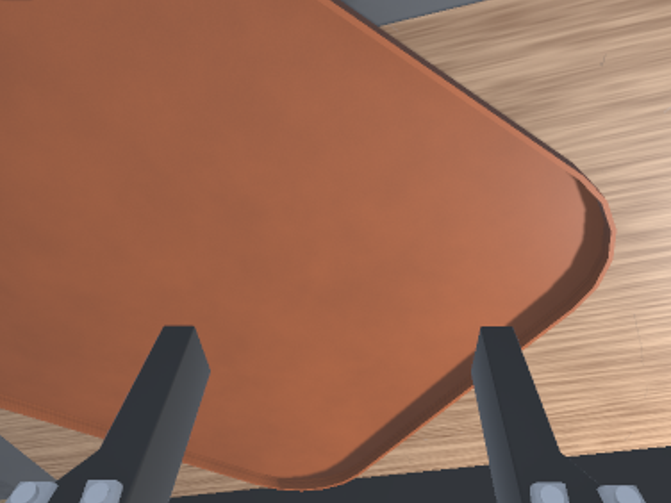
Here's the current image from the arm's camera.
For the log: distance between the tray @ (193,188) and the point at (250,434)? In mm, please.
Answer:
201 millimetres
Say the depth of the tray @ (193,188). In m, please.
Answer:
0.209 metres
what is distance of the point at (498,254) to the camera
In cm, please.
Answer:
22.2 centimetres
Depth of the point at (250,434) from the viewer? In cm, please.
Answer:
33.5 centimetres
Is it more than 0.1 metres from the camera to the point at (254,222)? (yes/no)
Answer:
yes
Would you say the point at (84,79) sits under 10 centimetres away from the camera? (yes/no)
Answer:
no
